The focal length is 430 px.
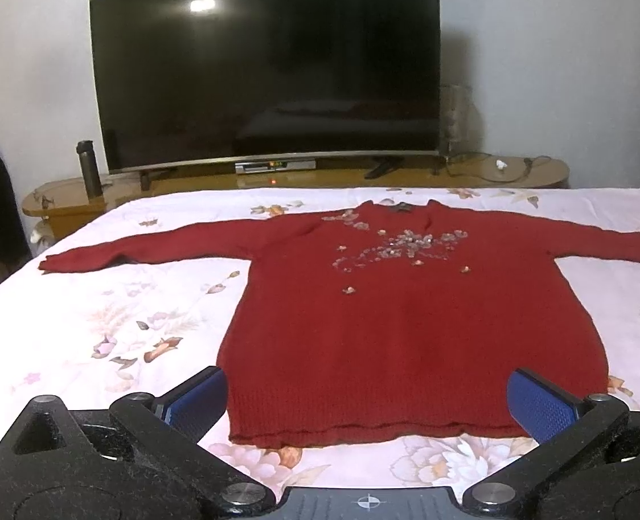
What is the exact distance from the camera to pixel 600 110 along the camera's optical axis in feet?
4.51

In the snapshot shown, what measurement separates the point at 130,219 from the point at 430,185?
2.671ft

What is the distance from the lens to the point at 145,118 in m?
1.37

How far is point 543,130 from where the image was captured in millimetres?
1464

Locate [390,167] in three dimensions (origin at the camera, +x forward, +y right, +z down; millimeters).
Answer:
(1347, 222, -295)

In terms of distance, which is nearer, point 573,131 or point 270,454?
point 270,454

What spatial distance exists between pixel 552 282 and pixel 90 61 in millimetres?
1856

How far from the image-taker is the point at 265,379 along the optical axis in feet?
1.35

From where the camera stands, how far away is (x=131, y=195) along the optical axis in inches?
53.63

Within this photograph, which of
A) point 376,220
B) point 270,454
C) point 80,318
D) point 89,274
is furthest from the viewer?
point 376,220

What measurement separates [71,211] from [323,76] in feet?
3.27

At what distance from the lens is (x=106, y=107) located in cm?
135.8

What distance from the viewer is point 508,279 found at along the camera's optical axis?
0.52 meters

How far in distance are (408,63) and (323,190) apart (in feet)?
1.90

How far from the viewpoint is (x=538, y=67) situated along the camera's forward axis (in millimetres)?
1360

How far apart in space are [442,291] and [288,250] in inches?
9.89

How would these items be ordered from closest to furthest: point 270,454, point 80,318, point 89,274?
1. point 270,454
2. point 80,318
3. point 89,274

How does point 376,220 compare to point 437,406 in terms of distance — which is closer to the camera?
point 437,406

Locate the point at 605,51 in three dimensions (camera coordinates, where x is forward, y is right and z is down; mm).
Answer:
(1267, 1085, -836)

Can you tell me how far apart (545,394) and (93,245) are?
2.657 ft

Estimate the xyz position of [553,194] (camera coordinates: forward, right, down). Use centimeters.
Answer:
(84.3, 50.9, -14.8)

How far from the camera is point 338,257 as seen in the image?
62.8 centimetres

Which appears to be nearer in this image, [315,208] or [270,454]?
[270,454]
